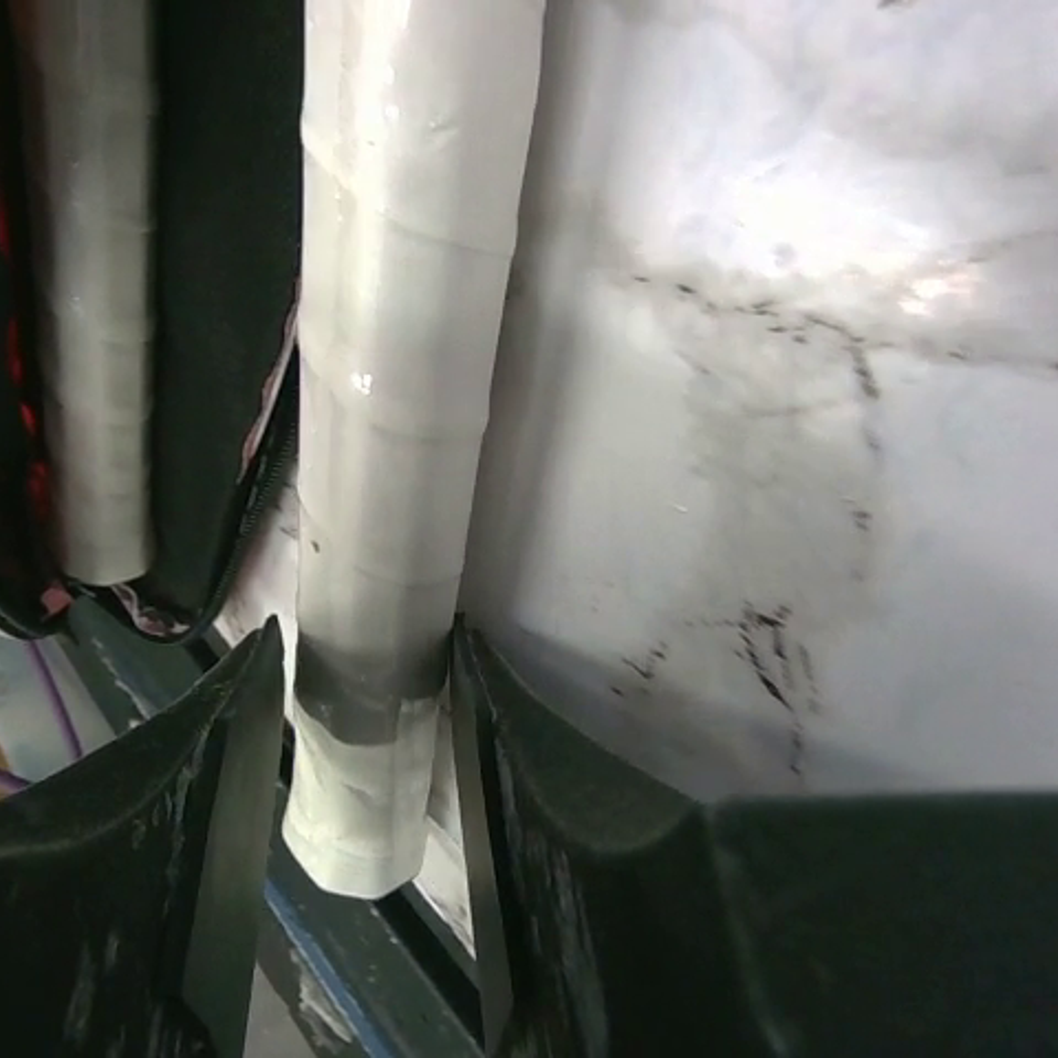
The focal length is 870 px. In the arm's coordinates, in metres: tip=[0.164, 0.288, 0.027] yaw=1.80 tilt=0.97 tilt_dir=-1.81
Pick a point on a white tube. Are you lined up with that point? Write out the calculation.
White tube: at (84, 49)
Where the gripper would land if lowered vertically: (434, 617)
Gap right in the image ≈ -0.047 m
Gap up in the image ≈ 0.091 m
Image right, in the arm's axes = (cos(yaw), sin(yaw)) = (cos(1.80), sin(1.80)) = (-0.227, 0.974)
Image up, in the arm's axes = (-sin(yaw), cos(yaw)) = (-0.974, -0.227)
Move = gap right × image right + gap up × image up = -0.047 × (-0.227, 0.974) + 0.091 × (-0.974, -0.227) = (-0.078, -0.066) m
Target = tip + move = (0.164, 0.288) + (-0.078, -0.066) = (0.086, 0.222) m
Length of the move = √((-0.078)² + (-0.066)²) = 0.102 m
Lined up (within 0.02 m)? 0.102 ≥ 0.02, so no
